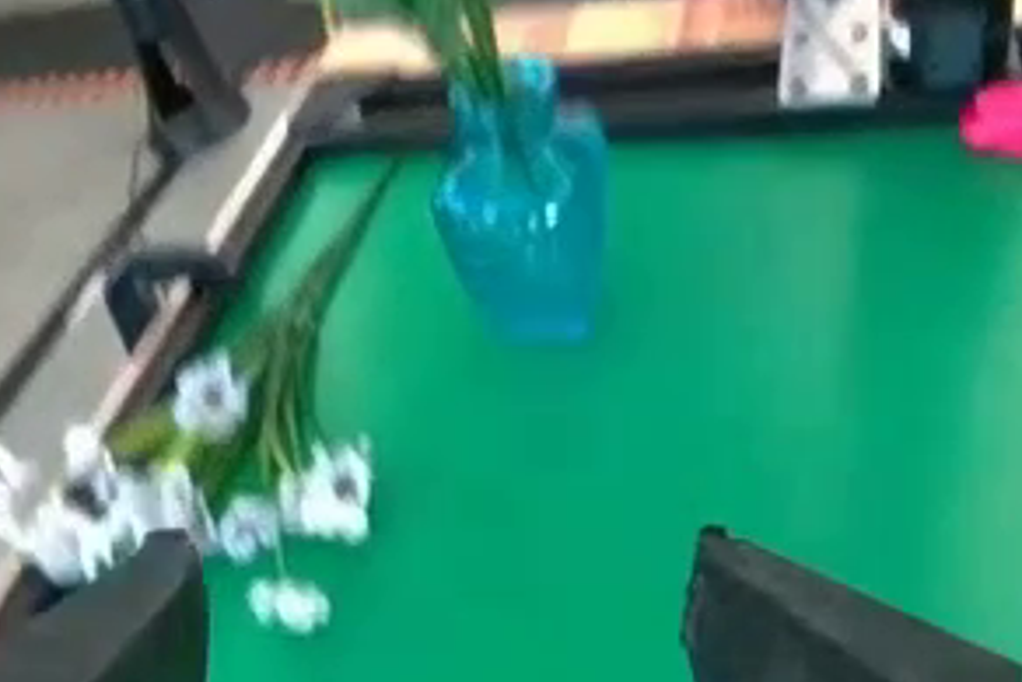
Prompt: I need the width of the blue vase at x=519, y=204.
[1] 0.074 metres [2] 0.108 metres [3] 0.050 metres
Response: 1

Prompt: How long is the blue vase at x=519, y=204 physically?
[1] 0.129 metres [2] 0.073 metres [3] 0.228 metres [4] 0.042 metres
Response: 1

